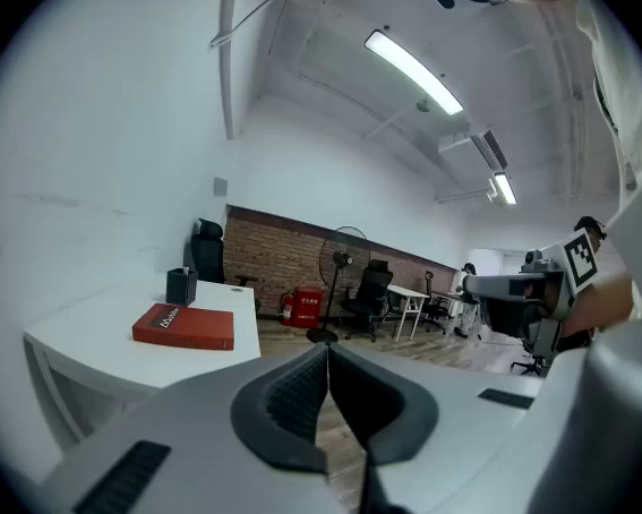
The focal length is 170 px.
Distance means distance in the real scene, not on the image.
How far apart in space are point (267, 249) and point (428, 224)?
10.500ft

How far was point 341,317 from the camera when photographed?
2660 mm

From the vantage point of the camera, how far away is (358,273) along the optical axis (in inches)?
85.87

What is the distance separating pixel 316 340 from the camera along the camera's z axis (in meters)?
1.917

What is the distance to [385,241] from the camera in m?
2.768

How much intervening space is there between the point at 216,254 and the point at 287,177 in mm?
1256

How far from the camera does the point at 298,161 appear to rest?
2079 mm

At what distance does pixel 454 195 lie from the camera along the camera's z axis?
3.013m

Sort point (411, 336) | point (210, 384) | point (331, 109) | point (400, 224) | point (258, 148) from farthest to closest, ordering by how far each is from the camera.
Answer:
1. point (400, 224)
2. point (411, 336)
3. point (331, 109)
4. point (258, 148)
5. point (210, 384)

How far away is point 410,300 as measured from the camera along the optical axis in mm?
2360

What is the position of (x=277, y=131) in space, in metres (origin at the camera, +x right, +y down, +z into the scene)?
(-0.566, -1.642, 1.925)

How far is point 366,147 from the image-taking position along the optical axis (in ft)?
8.132

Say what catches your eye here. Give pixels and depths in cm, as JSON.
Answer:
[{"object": "holder", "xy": [182, 287], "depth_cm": 49.3}]

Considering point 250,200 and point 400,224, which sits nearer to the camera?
point 250,200

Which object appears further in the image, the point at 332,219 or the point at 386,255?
the point at 386,255

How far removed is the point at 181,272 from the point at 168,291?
0.099 metres

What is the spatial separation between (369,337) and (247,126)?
3.304 m

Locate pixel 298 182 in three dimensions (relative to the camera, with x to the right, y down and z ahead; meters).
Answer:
(-0.295, -0.966, 2.112)
